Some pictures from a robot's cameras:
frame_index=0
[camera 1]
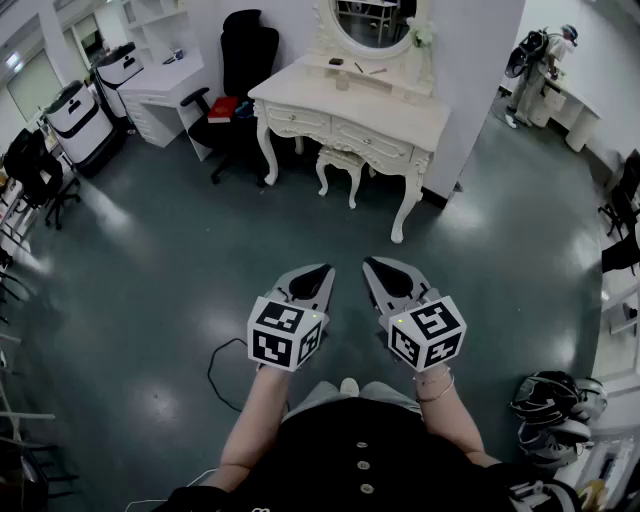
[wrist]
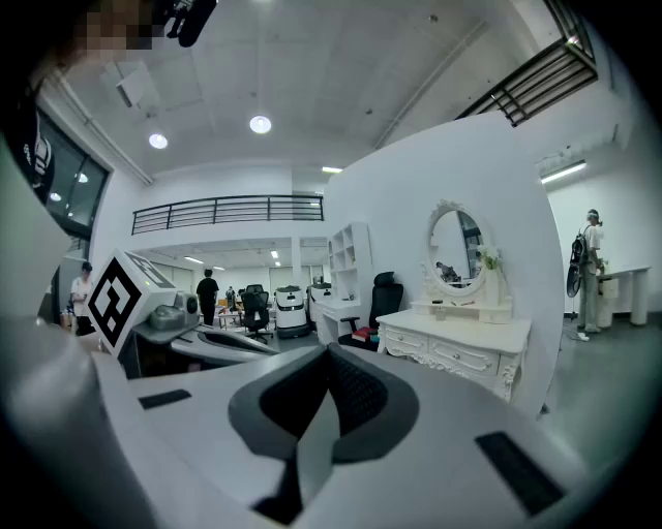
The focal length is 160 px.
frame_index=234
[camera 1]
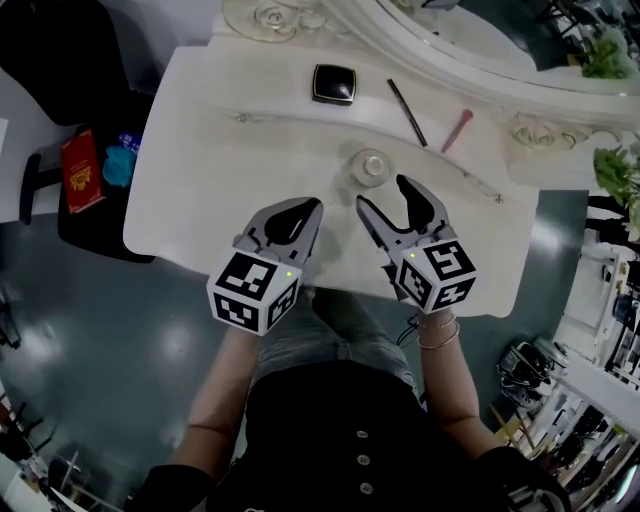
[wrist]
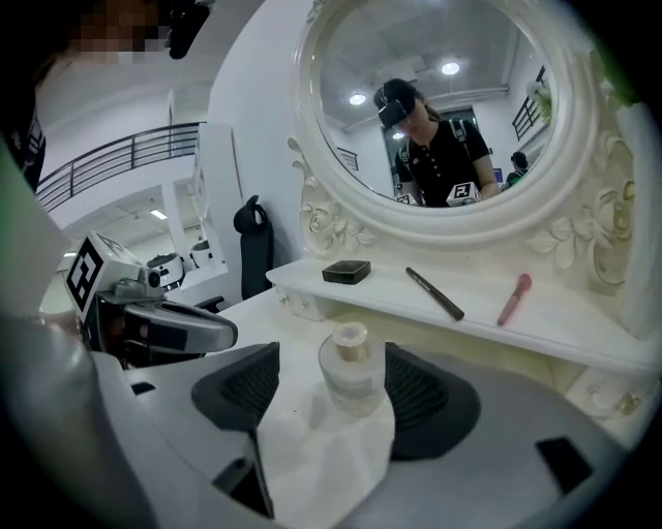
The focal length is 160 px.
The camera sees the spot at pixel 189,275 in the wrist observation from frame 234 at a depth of 1.27 meters.
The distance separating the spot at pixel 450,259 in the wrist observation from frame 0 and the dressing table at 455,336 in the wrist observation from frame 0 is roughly 0.62 meters.
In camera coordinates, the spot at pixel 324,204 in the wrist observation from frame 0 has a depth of 3.88 meters.
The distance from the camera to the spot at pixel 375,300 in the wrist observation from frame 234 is 0.18 meters.
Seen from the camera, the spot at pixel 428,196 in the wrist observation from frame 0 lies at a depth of 1.13 meters.
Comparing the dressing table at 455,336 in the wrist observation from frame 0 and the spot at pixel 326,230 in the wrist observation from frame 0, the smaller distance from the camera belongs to the dressing table at 455,336 in the wrist observation from frame 0.
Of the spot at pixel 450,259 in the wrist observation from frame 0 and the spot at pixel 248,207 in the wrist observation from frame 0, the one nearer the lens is the spot at pixel 450,259 in the wrist observation from frame 0.
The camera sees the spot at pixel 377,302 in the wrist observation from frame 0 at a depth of 1.76 meters.
